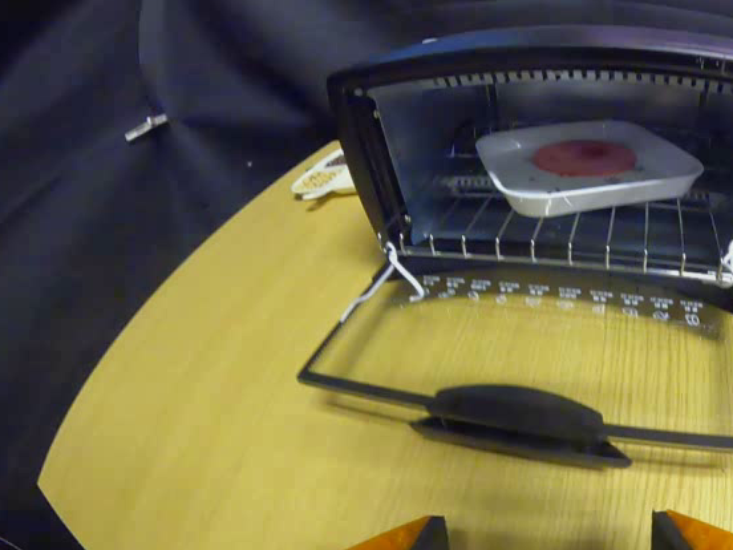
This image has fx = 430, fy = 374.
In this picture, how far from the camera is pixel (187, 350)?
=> 16.8 inches.
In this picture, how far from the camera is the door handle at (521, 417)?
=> 7.1 inches.
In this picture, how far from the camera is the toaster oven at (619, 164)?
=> 10.3 inches.
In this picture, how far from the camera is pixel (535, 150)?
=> 12.1 inches.
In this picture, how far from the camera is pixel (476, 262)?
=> 11.7 inches.
